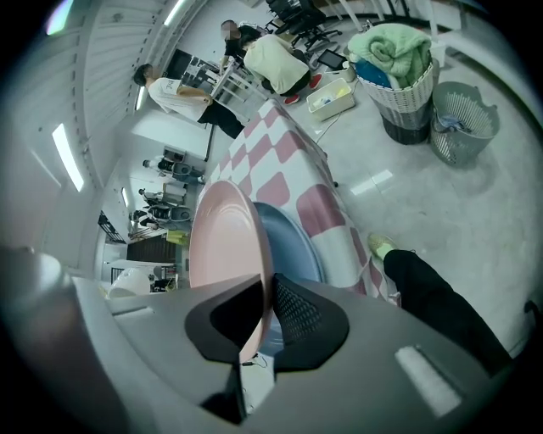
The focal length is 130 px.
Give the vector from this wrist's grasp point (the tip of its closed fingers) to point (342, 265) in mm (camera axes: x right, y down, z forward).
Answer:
(95, 13, 36)

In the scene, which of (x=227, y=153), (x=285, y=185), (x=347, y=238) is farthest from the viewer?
(x=227, y=153)

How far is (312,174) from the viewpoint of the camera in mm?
188

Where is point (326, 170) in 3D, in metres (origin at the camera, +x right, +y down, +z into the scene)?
(0.141, -0.111, 0.311)

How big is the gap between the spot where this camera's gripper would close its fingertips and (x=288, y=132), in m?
0.257

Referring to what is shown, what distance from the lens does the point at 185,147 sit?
2975 mm

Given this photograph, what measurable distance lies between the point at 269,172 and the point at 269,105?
230 millimetres

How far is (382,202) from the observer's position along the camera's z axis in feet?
1.883

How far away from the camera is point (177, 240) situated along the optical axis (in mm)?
2434

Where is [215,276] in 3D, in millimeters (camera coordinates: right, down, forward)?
(-90, 100, 181)

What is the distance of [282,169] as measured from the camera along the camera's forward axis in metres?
0.233

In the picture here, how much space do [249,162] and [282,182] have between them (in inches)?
5.85

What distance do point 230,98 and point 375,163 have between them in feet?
16.815

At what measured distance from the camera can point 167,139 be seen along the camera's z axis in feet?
8.661

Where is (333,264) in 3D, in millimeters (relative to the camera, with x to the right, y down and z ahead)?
(79, 65, 148)

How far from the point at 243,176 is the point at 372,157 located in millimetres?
781

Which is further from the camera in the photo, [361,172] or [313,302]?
[361,172]

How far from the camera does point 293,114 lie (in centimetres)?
115.8

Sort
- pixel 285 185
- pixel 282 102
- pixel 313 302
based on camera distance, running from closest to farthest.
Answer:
pixel 313 302
pixel 285 185
pixel 282 102

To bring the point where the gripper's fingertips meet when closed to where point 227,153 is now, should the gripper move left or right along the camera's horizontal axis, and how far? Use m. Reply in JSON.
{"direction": "left", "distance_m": 0.165}

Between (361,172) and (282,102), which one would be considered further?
(282,102)

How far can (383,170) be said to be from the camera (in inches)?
22.79

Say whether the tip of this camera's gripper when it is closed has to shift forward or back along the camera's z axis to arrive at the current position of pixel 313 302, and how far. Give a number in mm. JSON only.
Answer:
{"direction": "back", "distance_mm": 38}

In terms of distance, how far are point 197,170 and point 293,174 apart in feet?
12.695

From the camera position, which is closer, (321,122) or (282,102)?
(321,122)

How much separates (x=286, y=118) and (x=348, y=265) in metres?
0.330

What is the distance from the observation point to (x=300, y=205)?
0.194 m
